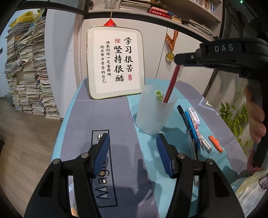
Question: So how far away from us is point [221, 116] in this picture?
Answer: Depth: 49.1cm.

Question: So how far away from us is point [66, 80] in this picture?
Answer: Depth: 55.2cm.

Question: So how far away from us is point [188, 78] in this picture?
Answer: Depth: 72.1cm.

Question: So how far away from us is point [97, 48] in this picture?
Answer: Depth: 25.7cm.

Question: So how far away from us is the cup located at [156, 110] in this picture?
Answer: Depth: 18.7cm.

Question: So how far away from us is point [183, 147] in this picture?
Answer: Depth: 21.6cm.

